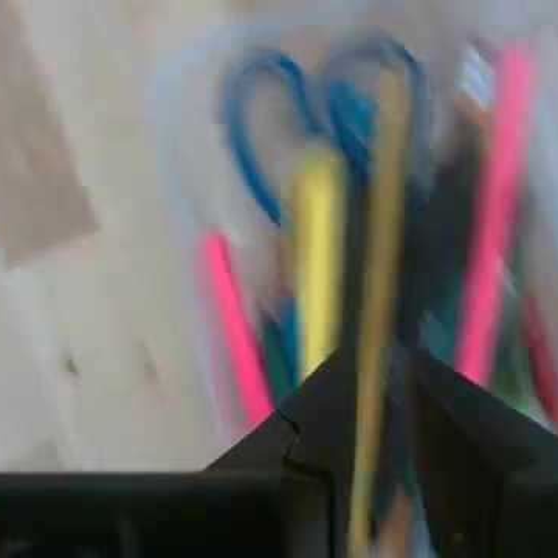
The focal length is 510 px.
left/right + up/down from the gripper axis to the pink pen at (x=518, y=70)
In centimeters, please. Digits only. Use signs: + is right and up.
[+6.4, +6.5]
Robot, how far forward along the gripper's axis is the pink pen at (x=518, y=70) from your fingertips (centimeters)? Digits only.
12.2
